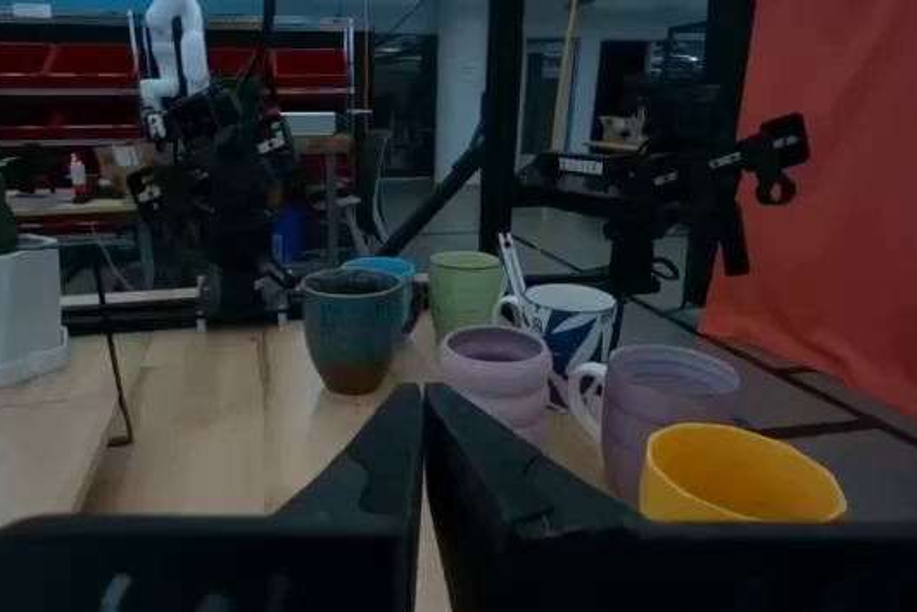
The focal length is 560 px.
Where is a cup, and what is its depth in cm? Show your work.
Location: (726, 474)
Edge pixels: (645, 472), (829, 472)
Apparent size = 829 - 645 = 184 px
True size: about 9.8 cm
Depth = focal length * true size / apparent size = 560 * 9.8 / 184 = 29.8 cm
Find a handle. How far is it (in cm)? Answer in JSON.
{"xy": [591, 370], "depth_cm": 43.9}
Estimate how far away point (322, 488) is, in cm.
6.6
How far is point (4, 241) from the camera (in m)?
0.61
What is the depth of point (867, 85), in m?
2.34
